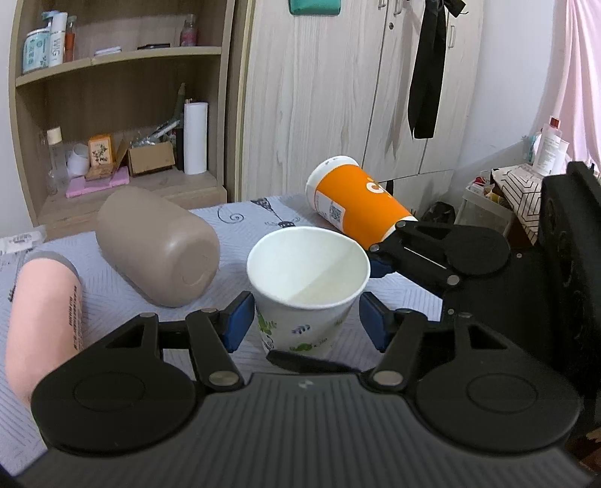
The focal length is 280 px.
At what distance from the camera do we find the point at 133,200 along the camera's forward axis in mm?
204

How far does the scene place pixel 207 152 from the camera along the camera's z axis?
2.231ft

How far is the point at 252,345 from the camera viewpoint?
7.68 inches

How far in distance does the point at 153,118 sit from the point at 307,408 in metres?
0.89

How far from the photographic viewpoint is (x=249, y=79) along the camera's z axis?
507mm

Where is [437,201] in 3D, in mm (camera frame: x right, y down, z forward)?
(683, -163, 1319)

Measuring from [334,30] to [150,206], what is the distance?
1.975ft

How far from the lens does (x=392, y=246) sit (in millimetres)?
181

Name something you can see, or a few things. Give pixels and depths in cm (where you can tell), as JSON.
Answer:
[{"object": "cloth", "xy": [240, 222], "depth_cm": 33.9}, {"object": "pink bottle", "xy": [45, 319]}, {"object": "brown bottle", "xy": [157, 244], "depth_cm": 17.7}, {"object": "orange paper cup", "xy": [357, 202], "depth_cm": 30.3}, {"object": "white paper cup", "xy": [306, 300]}, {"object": "wardrobe", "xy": [319, 94], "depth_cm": 61.6}]

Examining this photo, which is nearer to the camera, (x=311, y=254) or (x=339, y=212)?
(x=311, y=254)

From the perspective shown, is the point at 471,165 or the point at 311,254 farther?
the point at 471,165

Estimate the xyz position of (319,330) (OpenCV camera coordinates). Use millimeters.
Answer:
(8, 52, 142)

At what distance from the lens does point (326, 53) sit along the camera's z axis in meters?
0.56

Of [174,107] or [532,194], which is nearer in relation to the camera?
[532,194]

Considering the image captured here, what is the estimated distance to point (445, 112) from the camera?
100.5 cm

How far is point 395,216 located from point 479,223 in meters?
0.85

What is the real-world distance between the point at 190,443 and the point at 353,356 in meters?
0.18

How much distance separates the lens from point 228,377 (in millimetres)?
61
